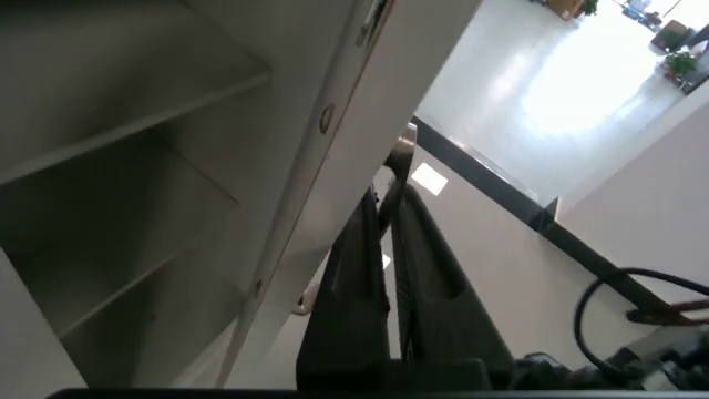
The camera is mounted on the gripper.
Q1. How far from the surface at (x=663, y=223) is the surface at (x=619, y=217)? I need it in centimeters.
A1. ~10 cm

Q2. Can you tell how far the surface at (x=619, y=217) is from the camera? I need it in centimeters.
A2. ~101 cm

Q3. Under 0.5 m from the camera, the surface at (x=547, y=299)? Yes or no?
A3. no

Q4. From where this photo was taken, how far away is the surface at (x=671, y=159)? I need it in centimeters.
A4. ~90 cm

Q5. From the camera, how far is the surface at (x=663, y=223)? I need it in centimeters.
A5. ~97 cm

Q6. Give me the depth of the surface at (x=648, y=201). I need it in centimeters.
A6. ~96 cm

